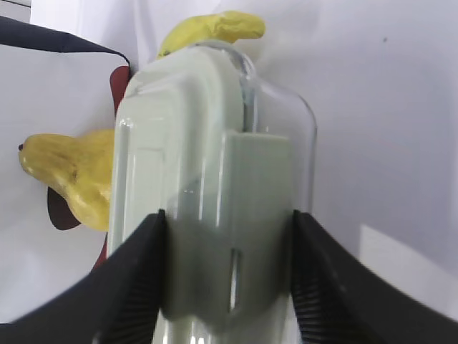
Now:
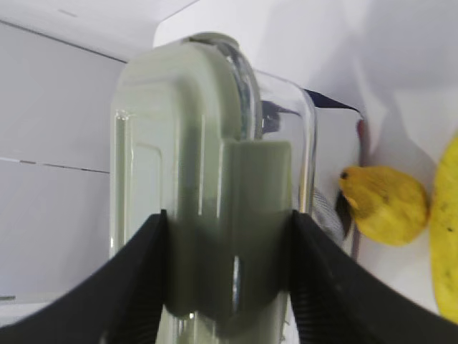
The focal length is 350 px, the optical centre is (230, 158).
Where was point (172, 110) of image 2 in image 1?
moved
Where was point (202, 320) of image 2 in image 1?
moved
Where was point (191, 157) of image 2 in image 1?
moved
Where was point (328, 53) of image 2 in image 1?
out of view
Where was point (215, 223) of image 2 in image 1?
moved
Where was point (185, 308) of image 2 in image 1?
moved
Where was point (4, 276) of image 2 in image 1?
out of view
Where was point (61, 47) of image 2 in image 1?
out of view
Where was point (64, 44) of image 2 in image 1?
out of view
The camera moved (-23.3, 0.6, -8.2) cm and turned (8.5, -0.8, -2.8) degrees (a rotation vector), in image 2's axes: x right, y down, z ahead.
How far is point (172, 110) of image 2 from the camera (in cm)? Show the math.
Match in image 1: it moved, so can't triangulate
Estimated depth ≈ 10.2 cm
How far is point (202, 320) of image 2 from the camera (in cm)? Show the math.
Match in image 1: it moved, so can't triangulate
Estimated depth ≈ 9.8 cm
